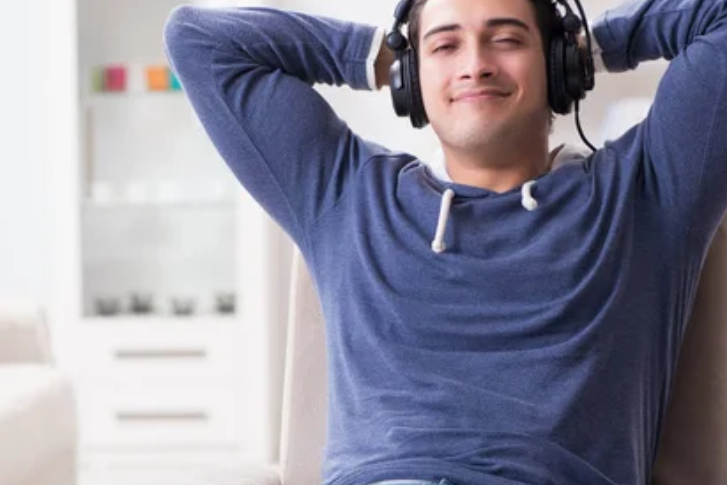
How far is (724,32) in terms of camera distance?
5.83 feet

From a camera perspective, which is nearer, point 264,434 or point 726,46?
point 726,46

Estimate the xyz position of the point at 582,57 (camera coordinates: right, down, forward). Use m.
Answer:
(0.29, -0.24, 1.88)

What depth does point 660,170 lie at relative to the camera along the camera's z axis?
1.78 meters

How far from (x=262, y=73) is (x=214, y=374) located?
9.12ft

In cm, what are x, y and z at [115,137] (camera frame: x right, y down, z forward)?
(-83, -35, 487)

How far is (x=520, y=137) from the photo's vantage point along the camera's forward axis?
1880 millimetres

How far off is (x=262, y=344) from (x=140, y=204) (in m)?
0.67

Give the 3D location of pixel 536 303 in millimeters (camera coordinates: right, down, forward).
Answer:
(208, 73, 1728)

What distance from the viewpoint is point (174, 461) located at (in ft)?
15.2

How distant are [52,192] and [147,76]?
510 mm

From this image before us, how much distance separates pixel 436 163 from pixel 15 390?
1.45 metres

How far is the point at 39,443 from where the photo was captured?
311 centimetres

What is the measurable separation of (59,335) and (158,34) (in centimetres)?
105

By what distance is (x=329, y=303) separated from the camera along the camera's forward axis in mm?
1841

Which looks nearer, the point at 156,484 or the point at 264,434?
the point at 156,484

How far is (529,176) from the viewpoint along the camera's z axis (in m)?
1.91

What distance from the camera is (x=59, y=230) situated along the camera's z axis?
15.5 ft

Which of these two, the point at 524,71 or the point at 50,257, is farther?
the point at 50,257

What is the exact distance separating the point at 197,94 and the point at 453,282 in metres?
0.48

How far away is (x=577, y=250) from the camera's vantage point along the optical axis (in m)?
1.75
